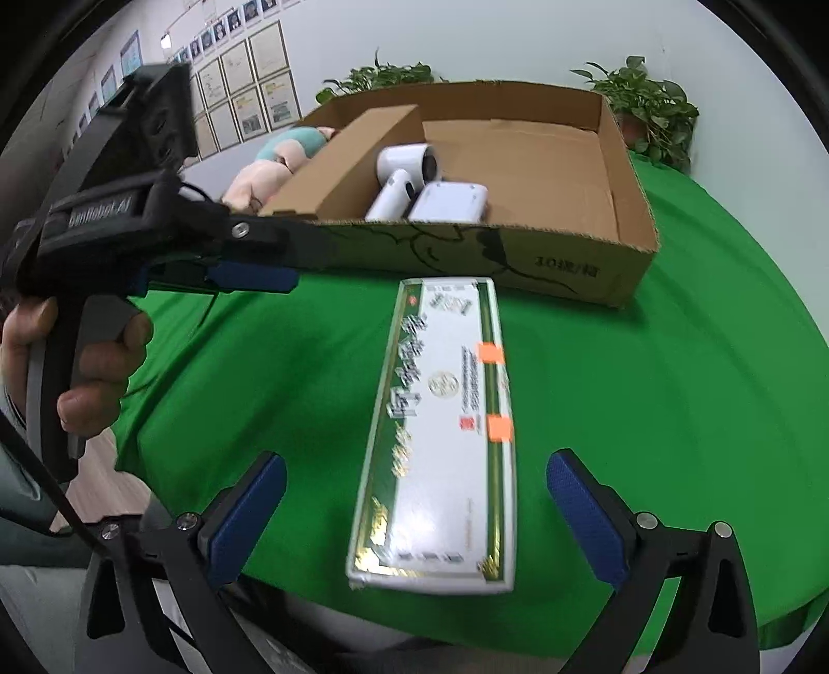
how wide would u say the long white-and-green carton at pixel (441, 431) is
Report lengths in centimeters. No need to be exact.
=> 7 centimeters
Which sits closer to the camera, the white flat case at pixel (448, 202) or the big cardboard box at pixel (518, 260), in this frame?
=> the big cardboard box
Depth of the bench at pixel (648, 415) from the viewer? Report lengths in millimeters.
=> 171 millimeters
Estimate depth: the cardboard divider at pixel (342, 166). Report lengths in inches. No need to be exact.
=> 12 inches
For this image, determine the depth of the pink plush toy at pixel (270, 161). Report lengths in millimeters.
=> 300 millimeters
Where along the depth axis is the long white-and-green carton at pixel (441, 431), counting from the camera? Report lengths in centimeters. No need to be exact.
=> 15 centimeters
